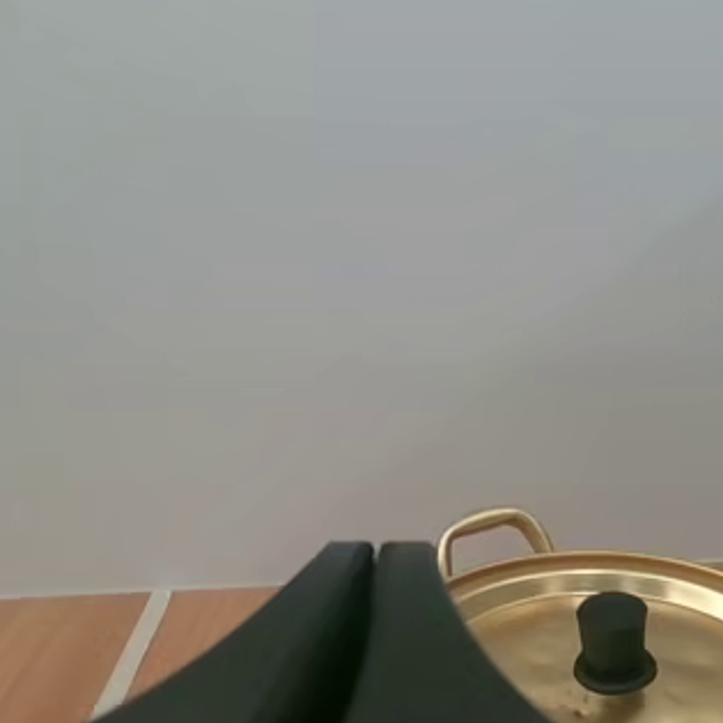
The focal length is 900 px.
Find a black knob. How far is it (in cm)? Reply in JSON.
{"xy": [616, 666], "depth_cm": 29.1}
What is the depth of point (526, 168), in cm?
43.9
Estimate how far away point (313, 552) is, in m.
0.504
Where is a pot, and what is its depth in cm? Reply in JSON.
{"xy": [694, 678], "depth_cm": 29.8}
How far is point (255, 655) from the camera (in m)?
0.087
